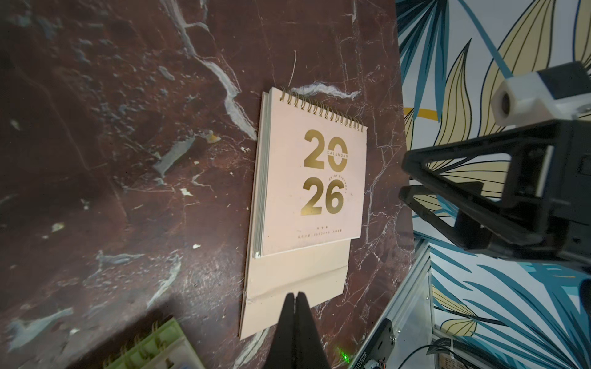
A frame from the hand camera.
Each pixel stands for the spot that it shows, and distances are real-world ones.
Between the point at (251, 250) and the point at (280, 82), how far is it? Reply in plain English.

roughly 150 mm

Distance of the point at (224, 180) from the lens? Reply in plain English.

The depth is 172 mm.

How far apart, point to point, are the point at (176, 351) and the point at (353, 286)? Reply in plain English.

Straight line: 245 mm.

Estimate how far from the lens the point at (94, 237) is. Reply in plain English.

Roughly 123 mm.

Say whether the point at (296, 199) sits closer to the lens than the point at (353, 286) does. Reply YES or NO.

YES

